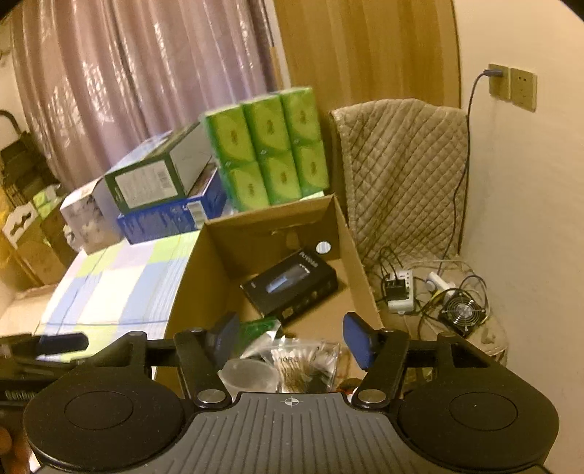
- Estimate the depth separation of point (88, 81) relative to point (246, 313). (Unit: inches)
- 24.3 inches
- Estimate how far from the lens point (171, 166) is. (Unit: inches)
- 21.3 inches
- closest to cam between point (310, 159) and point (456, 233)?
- point (310, 159)
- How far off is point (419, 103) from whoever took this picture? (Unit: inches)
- 23.4 inches
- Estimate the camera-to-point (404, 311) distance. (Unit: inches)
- 28.1 inches
